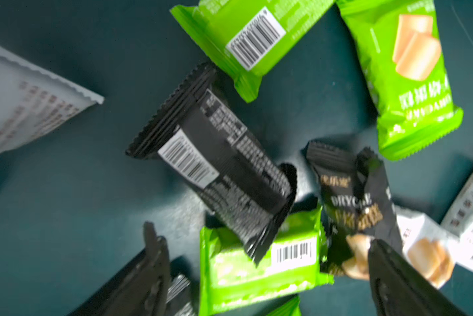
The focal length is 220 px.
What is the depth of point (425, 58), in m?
0.12
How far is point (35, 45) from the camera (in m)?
0.10
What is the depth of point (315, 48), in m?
0.12
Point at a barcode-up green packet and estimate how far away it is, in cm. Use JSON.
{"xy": [265, 263], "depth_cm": 12.0}
